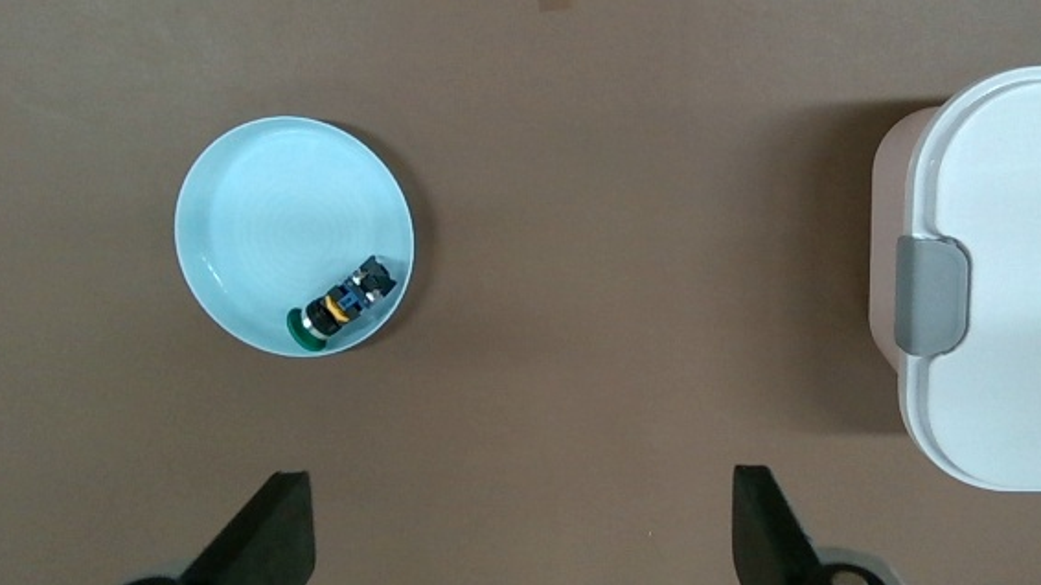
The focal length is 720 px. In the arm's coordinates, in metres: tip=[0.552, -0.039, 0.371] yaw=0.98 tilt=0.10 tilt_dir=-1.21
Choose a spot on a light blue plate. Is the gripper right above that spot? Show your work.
Light blue plate: at (285, 203)
Going straight down, the gripper lands at: (588, 208)
Offset right in the image ≈ -0.232 m
Offset up in the image ≈ 0.007 m
Image right, in the arm's axes = (cos(yaw), sin(yaw)) = (cos(0.98), sin(0.98)) = (0.557, 0.830)
Image up, in the arm's axes = (-sin(yaw), cos(yaw)) = (-0.830, 0.557)
Move = offset right × image right + offset up × image up = -0.232 × (0.557, 0.830) + 0.007 × (-0.830, 0.557) = (-0.135, -0.189) m
Target = tip + move = (0.552, -0.039) + (-0.135, -0.189) = (0.417, -0.228) m
Distance to move = √((-0.135)² + (-0.189)²) = 0.232 m
Lined up (within 0.02 m)? 0.232 ≥ 0.02, so no
